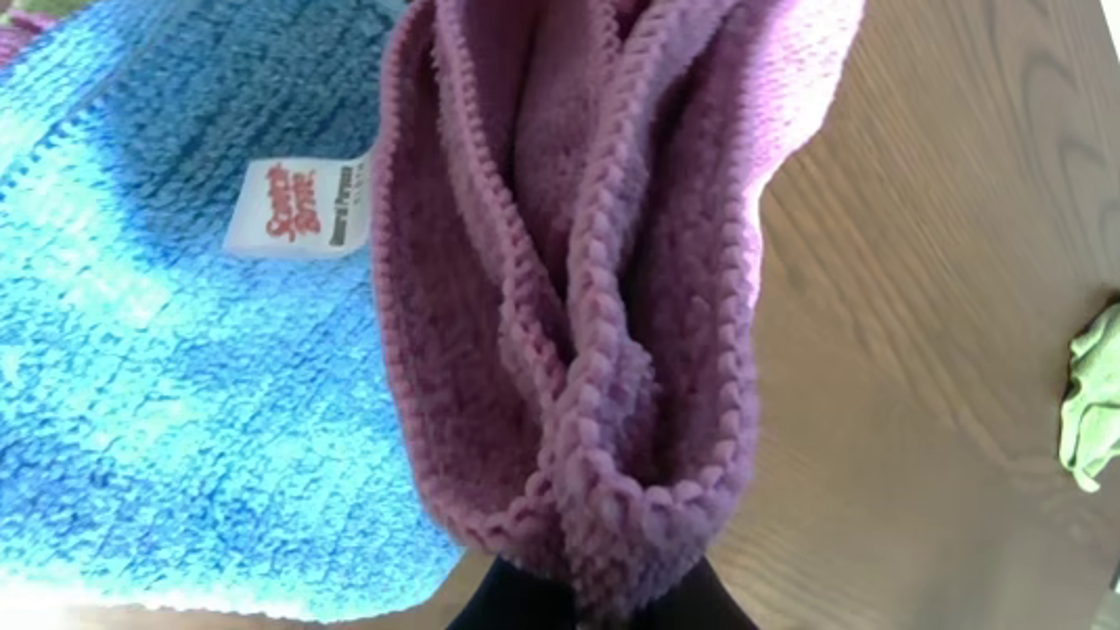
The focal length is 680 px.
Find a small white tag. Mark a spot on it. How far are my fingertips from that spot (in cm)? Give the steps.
Where the fingertips would meet: pixel (580, 495), depth: about 9.5 cm
Small white tag: pixel (304, 199), depth: about 15.3 cm
Forward = object depth - fingertip depth = 15.3 - 9.5 = 5.8 cm
Right of the fingertips: about -6.3 cm
Down from the fingertips: about -4.6 cm
Total distance = sqrt(forward^2 + right^2 + down^2) = sqrt(5.8^2 + (-6.3)^2 + (-4.6)^2) = 9.7 cm
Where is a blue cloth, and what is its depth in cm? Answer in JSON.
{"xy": [160, 463], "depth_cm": 15.7}
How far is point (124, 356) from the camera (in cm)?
15.1
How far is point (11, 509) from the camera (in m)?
0.14
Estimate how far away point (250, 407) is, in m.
0.16
